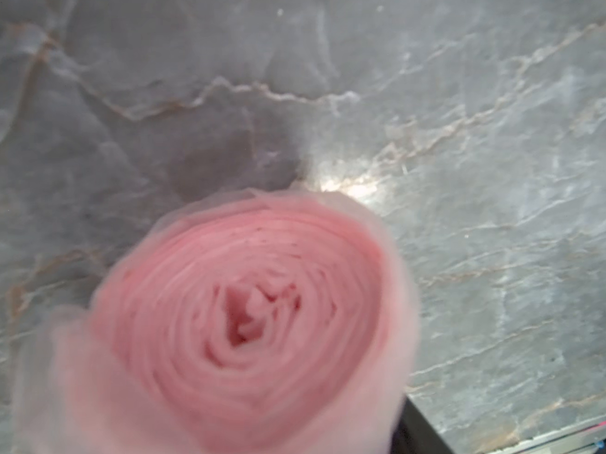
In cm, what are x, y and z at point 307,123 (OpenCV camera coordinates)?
(0.1, -2.1, 6.7)

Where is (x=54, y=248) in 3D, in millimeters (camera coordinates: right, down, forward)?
(-55, 4, 64)

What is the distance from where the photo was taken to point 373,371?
0.072m

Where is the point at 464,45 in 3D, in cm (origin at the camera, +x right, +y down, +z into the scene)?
(3.4, -3.7, 6.9)

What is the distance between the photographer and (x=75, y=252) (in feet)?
0.215

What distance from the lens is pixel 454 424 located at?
0.532 ft

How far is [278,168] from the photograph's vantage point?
0.230 ft

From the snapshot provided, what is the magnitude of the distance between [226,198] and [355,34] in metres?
0.041

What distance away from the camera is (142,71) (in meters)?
0.053

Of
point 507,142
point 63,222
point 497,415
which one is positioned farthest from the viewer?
point 497,415

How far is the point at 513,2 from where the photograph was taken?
0.222 ft

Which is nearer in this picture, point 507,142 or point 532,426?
point 507,142

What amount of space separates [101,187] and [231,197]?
0.088ft

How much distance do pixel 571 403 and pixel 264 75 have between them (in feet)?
0.768

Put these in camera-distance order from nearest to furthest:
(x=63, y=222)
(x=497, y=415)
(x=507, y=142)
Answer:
(x=63, y=222)
(x=507, y=142)
(x=497, y=415)

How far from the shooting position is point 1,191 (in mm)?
55

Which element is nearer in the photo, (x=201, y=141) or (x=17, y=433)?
(x=201, y=141)

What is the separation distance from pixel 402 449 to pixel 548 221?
0.268 ft

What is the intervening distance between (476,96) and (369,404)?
0.070 metres

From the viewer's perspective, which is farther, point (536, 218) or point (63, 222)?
point (536, 218)

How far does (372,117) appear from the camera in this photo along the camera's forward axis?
7.1 cm

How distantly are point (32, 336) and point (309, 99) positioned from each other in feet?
0.279

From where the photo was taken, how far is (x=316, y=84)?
0.209 feet
